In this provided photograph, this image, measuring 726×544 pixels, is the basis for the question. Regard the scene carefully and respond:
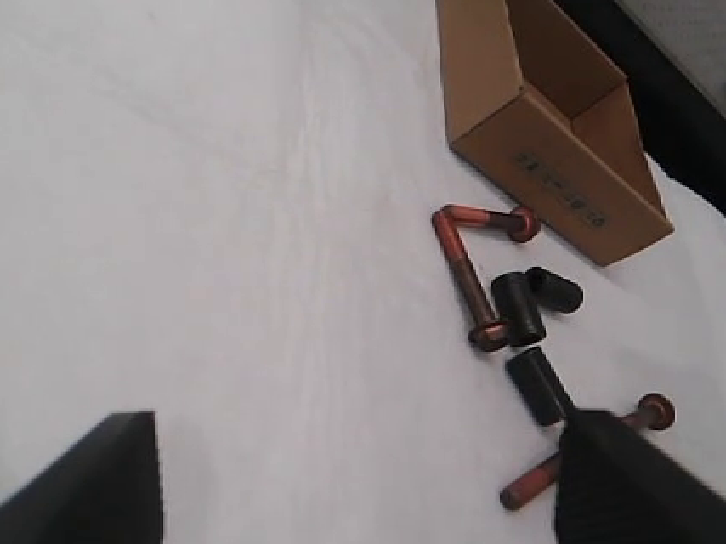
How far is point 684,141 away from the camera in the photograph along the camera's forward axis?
0.798 metres

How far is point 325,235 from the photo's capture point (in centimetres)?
34.9

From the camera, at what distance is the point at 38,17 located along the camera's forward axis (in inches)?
11.37

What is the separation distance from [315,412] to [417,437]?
0.172ft

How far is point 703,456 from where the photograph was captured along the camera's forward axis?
1.699ft

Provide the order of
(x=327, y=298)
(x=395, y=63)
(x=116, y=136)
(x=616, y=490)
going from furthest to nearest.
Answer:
(x=395, y=63) → (x=327, y=298) → (x=116, y=136) → (x=616, y=490)

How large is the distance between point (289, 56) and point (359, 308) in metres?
0.131

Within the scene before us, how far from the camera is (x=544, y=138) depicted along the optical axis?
461 mm

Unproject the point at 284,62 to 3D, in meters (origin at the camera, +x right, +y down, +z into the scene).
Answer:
(-0.036, -0.098, 0.388)

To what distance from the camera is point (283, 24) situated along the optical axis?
40.2 cm

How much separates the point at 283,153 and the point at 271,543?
0.164 meters

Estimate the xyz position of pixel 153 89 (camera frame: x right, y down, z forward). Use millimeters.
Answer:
(-79, -69, 314)

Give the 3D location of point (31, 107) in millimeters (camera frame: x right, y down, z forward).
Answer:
(-107, -53, 269)

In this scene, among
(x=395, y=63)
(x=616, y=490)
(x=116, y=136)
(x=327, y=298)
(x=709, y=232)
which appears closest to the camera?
(x=616, y=490)

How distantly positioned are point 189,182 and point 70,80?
53 mm

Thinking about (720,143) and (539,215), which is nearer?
(539,215)

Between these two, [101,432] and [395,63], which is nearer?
[101,432]

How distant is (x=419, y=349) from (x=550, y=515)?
9.3cm

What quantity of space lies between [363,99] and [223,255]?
15.6 centimetres

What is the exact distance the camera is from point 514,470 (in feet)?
1.207

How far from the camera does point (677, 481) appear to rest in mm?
95

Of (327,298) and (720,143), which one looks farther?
(720,143)

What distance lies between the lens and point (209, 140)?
32.4 centimetres
